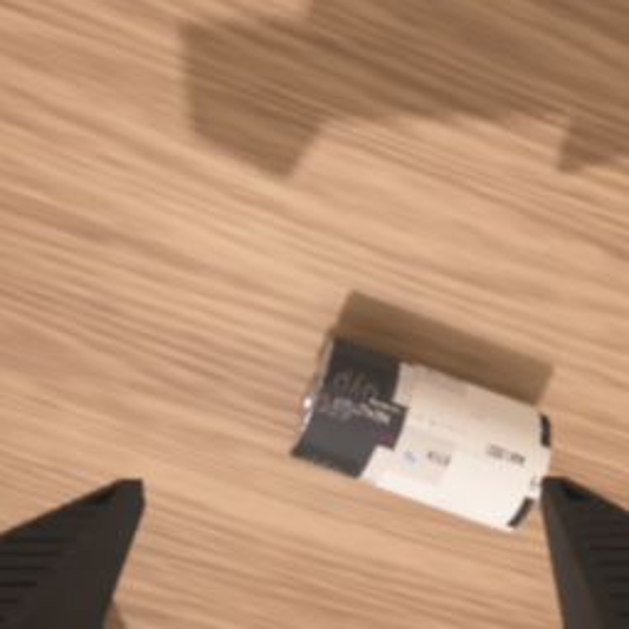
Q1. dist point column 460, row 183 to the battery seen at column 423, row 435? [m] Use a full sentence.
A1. Between point column 460, row 183 and the battery seen at column 423, row 435, the distance is 0.065 meters.

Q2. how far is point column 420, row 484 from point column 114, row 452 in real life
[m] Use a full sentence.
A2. The estimated distance from point column 420, row 484 to point column 114, row 452 is 0.093 meters.

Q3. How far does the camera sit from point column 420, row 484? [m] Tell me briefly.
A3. The depth of point column 420, row 484 is 0.210 meters.

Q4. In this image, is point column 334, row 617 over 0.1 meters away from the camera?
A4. yes

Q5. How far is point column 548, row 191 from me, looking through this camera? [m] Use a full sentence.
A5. From the viewpoint of this photo, point column 548, row 191 is 0.211 meters away.

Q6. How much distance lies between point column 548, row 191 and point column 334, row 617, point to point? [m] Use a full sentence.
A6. The segment joining point column 548, row 191 and point column 334, row 617 has a length of 0.148 meters.

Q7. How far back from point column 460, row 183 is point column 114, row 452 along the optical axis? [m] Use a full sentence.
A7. Depth-wise, point column 114, row 452 exceeds point column 460, row 183 by 0.039 meters.

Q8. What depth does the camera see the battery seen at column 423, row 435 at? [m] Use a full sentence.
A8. The distance between the lens and the battery seen at column 423, row 435 is 0.205 meters.

